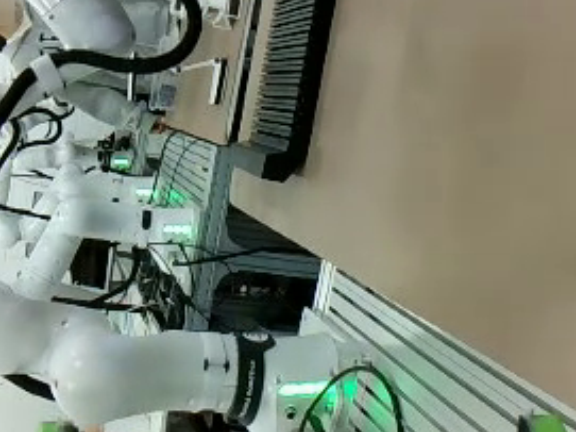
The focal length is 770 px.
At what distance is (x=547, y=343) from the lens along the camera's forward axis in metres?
0.429

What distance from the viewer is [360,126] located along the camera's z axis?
742 millimetres

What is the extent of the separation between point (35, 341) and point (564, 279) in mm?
702

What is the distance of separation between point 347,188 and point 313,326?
43.9cm

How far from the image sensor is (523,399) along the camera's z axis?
67.7cm

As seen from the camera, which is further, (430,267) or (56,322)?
(56,322)

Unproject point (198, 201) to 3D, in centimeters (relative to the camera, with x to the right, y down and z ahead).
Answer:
(-25.7, -4.3, 218.6)

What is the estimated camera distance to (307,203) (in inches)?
33.82

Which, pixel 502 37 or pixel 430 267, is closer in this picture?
pixel 502 37

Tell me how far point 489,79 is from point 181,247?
167.9 centimetres

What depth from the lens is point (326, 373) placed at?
3.370 feet

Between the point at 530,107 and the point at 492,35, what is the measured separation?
0.084 m

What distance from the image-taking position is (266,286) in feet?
7.935

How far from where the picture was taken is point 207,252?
212.1 centimetres

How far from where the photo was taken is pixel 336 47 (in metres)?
0.830

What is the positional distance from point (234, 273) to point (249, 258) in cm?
12.9

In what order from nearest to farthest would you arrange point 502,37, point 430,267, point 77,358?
point 502,37 < point 430,267 < point 77,358

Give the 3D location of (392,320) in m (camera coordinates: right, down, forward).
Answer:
(0.131, 0.130, 0.946)

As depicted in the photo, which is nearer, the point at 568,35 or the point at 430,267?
the point at 568,35

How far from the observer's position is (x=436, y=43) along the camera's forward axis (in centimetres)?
61.3

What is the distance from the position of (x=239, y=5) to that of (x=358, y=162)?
1396 mm

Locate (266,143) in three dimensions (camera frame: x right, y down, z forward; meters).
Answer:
(-0.026, -0.089, 0.938)

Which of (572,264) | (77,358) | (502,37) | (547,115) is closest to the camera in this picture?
(572,264)
